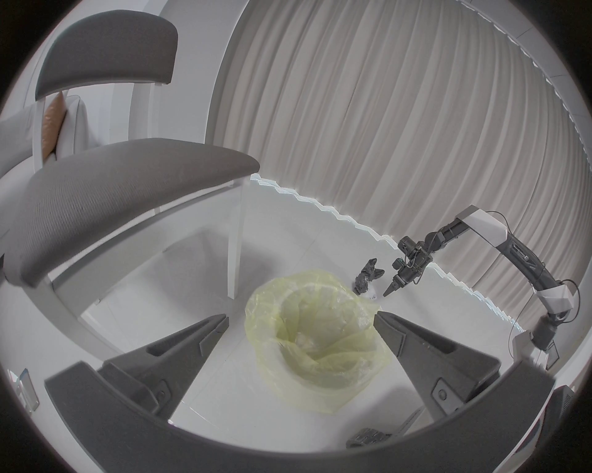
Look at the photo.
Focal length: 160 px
Input: How far does the point at (319, 202) lie from the point of view of this shot? Reply in plain English.
Output: Its depth is about 1.48m.
Input: the depth at the point at (287, 180)? Reply in plain English.
Output: It's about 1.51m away.
Input: I'm wondering how far the point at (321, 174) is from the point at (430, 201). Reply in plain English.
Output: Just about 0.97m.
Input: Camera-wise, the point at (321, 174) or the point at (368, 286), which is closer? Reply in plain English.
Output: Looks like the point at (368, 286).
Input: Say the depth of the point at (273, 152). Reply in plain English.
Output: Approximately 1.44m.
Input: Along the viewing direction, how far away is the point at (316, 209)? Reply in plain English.
Output: Depth: 1.40m.
Input: depth of the point at (430, 201)
Reply in plain English.
Output: I'd say 1.04m.
